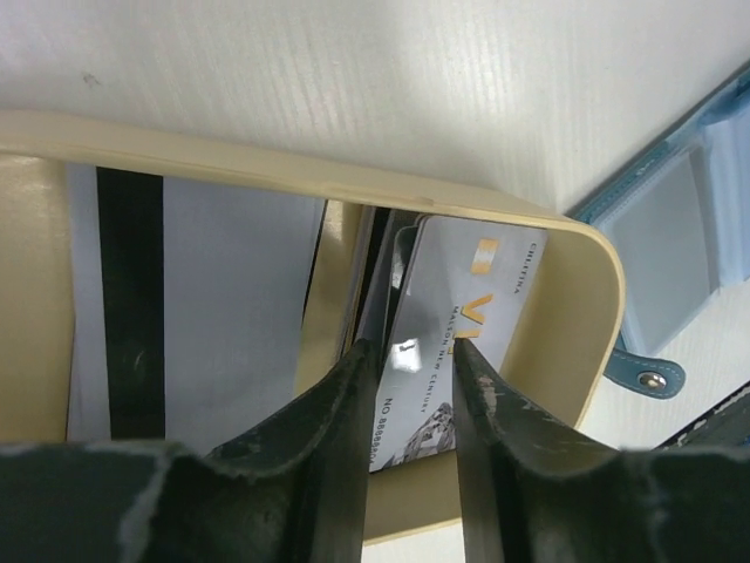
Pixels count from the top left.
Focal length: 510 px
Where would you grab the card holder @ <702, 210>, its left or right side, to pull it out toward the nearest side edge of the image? right
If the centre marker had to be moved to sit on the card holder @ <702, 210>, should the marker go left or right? right
